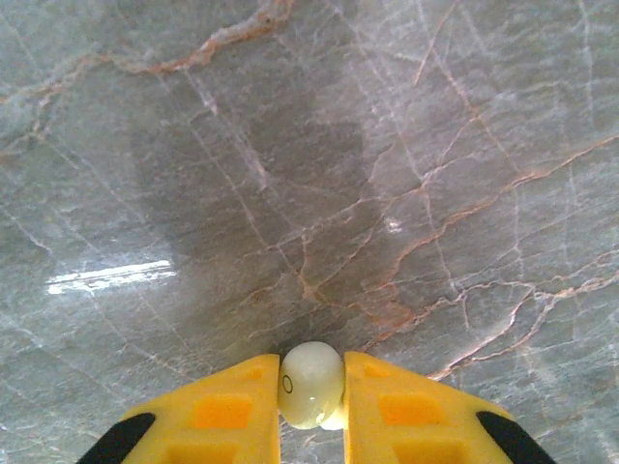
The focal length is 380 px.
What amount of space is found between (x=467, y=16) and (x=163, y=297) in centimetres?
8.0

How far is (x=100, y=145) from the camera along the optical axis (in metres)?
0.066

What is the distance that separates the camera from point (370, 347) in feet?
0.317

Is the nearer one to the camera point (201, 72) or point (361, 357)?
point (201, 72)

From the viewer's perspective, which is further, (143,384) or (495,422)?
(143,384)

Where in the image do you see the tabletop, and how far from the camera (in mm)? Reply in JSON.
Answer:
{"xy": [291, 145], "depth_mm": 70}

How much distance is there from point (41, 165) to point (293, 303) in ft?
0.184

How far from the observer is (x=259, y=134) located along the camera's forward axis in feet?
0.225

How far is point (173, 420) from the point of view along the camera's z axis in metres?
0.062

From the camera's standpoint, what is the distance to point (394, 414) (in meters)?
0.071

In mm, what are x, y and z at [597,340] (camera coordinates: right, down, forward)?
(81, 32, 107)

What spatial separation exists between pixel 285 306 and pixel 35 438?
0.076 meters

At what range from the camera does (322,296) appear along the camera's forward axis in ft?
0.286

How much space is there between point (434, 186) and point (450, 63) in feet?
0.077

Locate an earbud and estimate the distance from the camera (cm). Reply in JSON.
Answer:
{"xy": [309, 382], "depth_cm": 8.2}

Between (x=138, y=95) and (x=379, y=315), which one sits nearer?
(x=138, y=95)

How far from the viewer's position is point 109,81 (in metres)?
0.062

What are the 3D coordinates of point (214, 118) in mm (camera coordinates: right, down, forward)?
(-17, -19, 66)

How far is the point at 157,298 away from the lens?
0.082 metres
